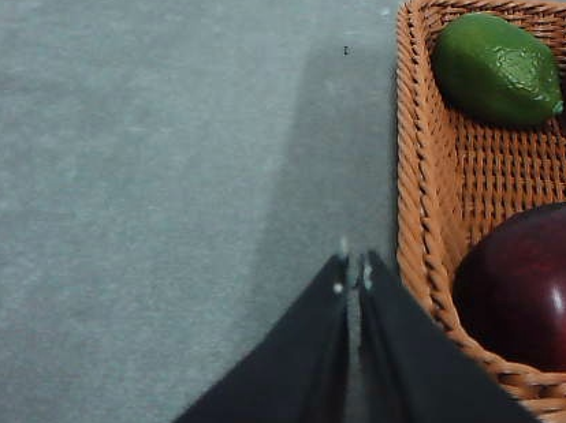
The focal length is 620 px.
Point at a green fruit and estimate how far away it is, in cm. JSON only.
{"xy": [496, 74], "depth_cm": 34.6}
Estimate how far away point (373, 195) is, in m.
0.330
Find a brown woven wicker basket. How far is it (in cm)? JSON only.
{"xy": [469, 173], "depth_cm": 33.2}
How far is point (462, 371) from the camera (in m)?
0.082
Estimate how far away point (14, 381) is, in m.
0.225
